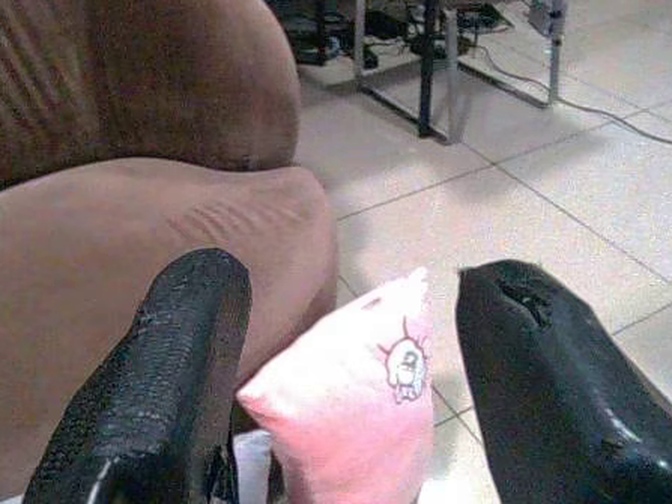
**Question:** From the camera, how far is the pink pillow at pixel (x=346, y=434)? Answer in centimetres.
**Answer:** 66.0 centimeters, roughly.

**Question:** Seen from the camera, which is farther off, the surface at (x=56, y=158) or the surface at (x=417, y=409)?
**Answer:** Probably the surface at (x=56, y=158).

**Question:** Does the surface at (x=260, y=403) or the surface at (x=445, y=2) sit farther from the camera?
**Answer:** The surface at (x=445, y=2) is the more distant one.

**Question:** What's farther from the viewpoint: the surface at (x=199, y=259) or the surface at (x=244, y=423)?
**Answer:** I'd go with the surface at (x=244, y=423).

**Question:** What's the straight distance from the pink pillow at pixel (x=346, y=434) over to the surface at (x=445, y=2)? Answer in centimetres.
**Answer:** Roughly 109.2 centimeters.

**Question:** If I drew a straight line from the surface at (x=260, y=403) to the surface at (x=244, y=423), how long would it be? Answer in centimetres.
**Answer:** About 4.6 centimeters apart.

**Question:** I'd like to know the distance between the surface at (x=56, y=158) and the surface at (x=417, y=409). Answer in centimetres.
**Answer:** ~64.0 centimeters

